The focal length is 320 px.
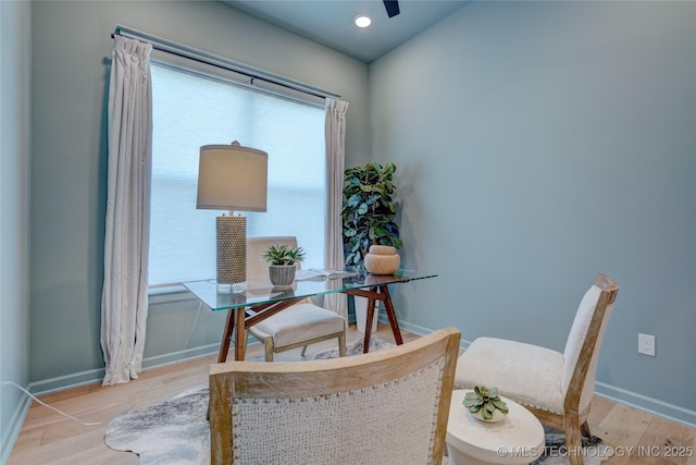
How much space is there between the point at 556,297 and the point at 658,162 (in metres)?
0.98

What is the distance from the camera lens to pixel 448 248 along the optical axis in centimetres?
284

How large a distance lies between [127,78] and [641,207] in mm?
3266

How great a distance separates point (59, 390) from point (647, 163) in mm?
3766

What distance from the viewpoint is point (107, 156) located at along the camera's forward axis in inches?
84.1

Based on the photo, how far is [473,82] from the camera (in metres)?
2.68

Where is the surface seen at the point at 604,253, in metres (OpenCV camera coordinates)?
(1.58, 0.13, 1.98)

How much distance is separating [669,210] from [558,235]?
555mm

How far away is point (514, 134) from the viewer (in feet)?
7.89

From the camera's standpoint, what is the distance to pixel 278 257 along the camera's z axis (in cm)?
173

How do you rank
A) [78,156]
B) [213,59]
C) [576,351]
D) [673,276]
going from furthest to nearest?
[213,59] > [78,156] > [673,276] > [576,351]

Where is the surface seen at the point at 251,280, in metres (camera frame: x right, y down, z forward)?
(-0.59, 0.29, 1.95)

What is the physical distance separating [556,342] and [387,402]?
217cm

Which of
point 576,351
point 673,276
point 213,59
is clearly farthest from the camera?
point 213,59

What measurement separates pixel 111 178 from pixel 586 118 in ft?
10.1

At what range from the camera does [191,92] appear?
2.50 metres

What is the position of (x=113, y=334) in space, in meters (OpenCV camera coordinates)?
(-1.53, 0.67, 2.09)

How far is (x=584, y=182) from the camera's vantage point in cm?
206

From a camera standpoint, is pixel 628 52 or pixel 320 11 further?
pixel 320 11

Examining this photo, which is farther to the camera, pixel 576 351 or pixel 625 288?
pixel 625 288

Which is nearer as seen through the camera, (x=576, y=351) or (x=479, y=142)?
(x=576, y=351)

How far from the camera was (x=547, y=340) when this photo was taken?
223cm

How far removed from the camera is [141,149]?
7.16 feet
